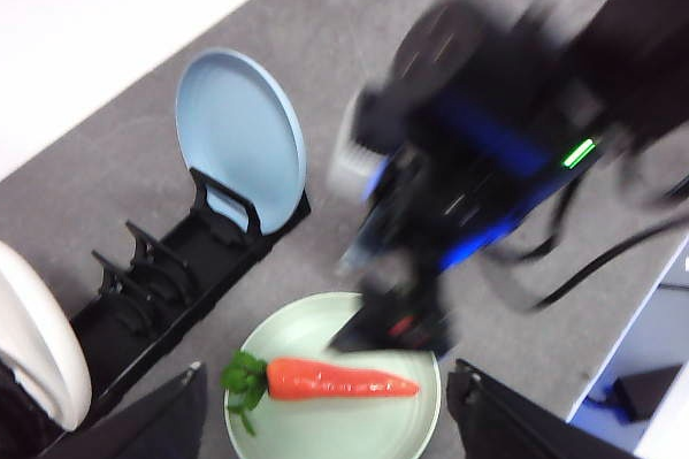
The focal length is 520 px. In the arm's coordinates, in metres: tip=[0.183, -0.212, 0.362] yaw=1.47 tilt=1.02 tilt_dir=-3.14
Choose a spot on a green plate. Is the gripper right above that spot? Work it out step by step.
Green plate: pixel (319, 451)
Where the gripper would land: below the image
Error right in the image ≈ -0.068 m
Error up in the image ≈ 0.099 m
Image right, in the arm's axes = (cos(yaw), sin(yaw)) = (cos(1.47), sin(1.47)) = (0.101, 0.995)
Image up, in the arm's axes = (-sin(yaw), cos(yaw)) = (-0.995, 0.101)
Move = error right × image right + error up × image up = -0.068 × (0.101, 0.995) + 0.099 × (-0.995, 0.101) = (-0.105, -0.058) m
Goal = tip + move = (0.183, -0.212) + (-0.105, -0.058) = (0.078, -0.270) m
Distance to move = √((-0.105)² + (-0.058)²) = 0.120 m
Lined up (within 0.02 m)? 0.120 ≥ 0.02, so no
